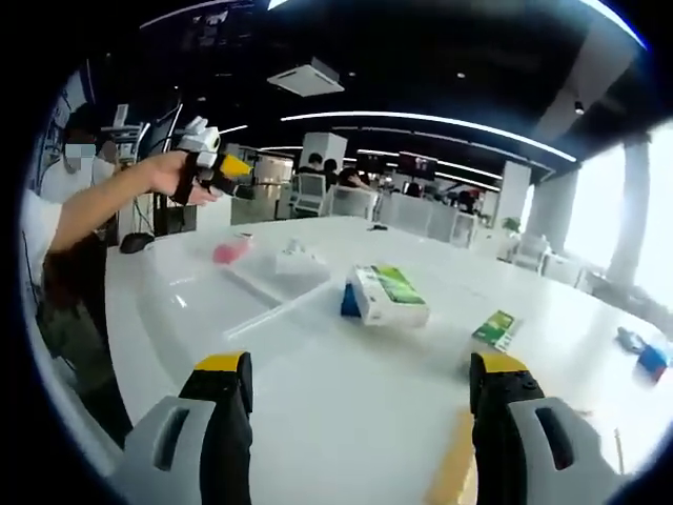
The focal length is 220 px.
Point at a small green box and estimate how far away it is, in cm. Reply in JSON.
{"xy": [495, 328], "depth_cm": 23.2}
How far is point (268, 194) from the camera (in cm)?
444.8
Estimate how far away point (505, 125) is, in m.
2.817
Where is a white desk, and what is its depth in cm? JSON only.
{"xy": [347, 410], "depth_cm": 16.2}
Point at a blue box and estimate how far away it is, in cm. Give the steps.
Position in the image: (348, 301)
Endpoints: (350, 283), (350, 317)
Span in the image = 317 − 283 = 34 px
Real span ≈ 4.9 cm
Depth = focal length × real span / span in the image = 220 × 4.9 / 34 = 31.7 cm
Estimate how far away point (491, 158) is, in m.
4.567
